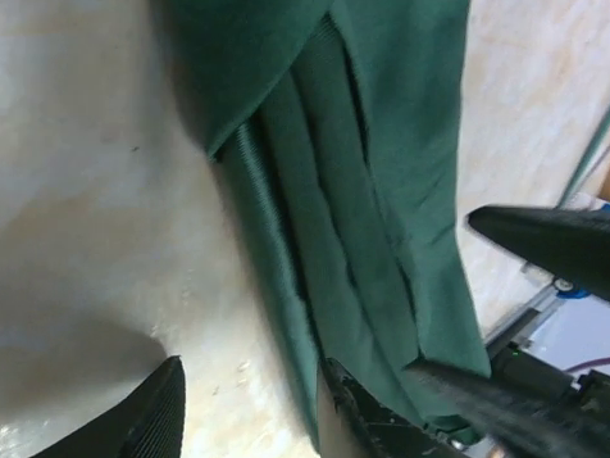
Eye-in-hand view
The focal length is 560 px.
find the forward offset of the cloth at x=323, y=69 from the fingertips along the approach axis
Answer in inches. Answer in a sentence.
Counting only the direction the gripper points, the cloth at x=323, y=69 is ahead of the jaw tips by 1.7 inches.
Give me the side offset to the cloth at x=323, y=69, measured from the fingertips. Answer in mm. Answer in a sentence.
Taken left-right from the claw, the cloth at x=323, y=69 is located 17 millimeters to the right.
